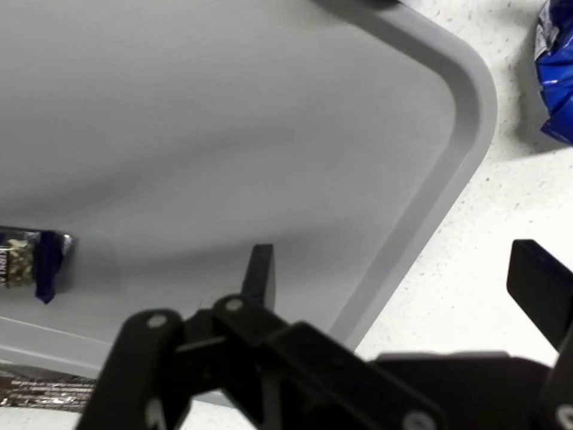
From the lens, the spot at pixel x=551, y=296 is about 12.7 centimeters away.
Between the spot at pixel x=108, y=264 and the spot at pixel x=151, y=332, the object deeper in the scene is the spot at pixel x=108, y=264.
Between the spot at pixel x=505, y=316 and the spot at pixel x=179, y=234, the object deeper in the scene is the spot at pixel x=505, y=316.
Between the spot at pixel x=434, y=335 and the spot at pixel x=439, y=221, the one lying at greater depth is the spot at pixel x=434, y=335.
